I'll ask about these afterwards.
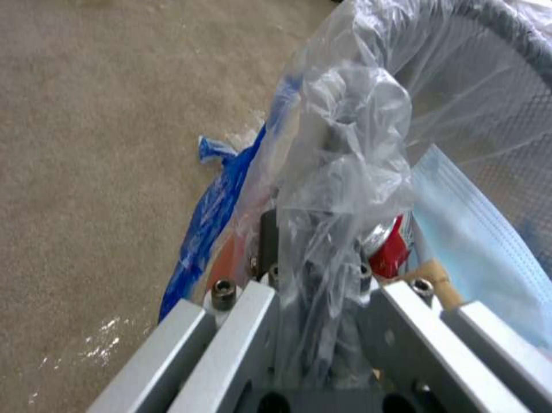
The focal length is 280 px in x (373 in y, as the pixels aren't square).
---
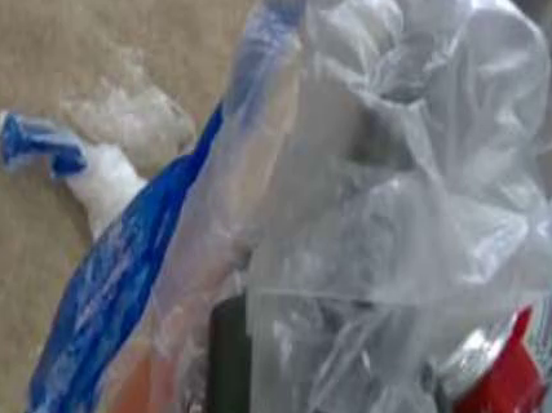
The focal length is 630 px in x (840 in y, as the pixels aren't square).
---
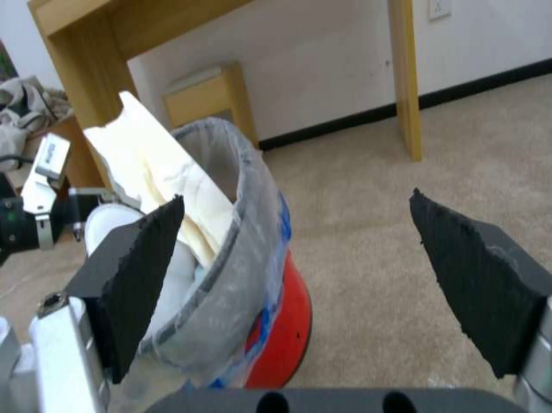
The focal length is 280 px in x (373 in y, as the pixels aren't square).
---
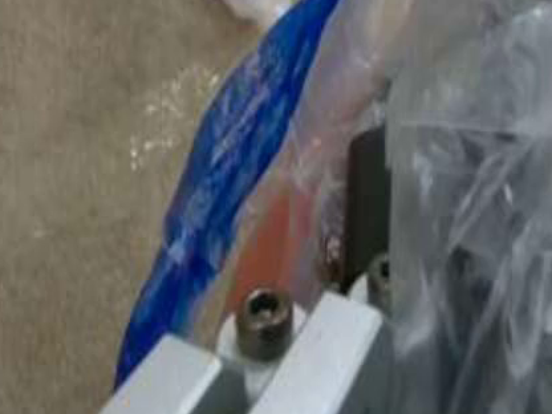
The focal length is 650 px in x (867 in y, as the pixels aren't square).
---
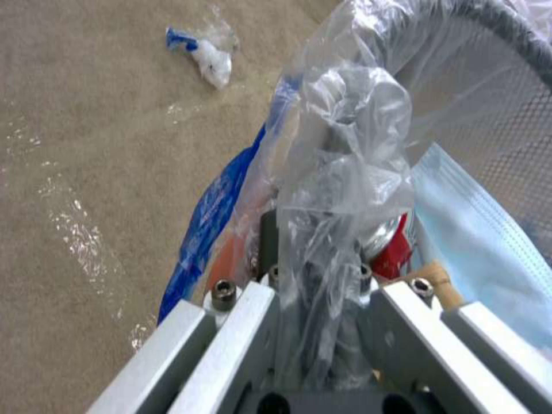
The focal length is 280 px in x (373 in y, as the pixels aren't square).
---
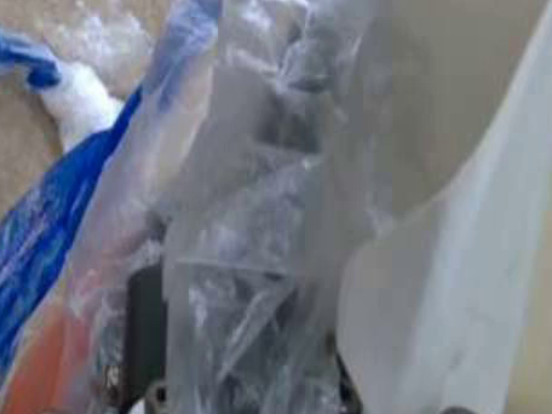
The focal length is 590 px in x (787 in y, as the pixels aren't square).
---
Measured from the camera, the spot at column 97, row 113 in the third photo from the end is 47.0 centimetres away.
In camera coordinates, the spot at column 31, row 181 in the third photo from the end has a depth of 43.5 centimetres.
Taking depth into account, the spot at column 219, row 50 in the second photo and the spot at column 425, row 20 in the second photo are 77.5 centimetres apart.
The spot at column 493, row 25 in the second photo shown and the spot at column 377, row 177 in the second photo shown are 2.8 centimetres apart.
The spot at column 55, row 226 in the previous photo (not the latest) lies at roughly 39.3 centimetres from the camera.
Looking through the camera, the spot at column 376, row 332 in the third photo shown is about 52.5 centimetres away.
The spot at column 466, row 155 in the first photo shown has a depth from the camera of 17.3 centimetres.
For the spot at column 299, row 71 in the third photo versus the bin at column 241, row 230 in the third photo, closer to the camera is the bin at column 241, row 230 in the third photo.
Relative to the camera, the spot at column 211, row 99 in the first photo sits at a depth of 68.9 centimetres.
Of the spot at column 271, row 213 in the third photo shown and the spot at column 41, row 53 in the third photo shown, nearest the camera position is the spot at column 271, row 213 in the third photo shown.
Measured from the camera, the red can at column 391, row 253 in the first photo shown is 13.3 centimetres away.
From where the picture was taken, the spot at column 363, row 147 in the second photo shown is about 9.6 centimetres away.
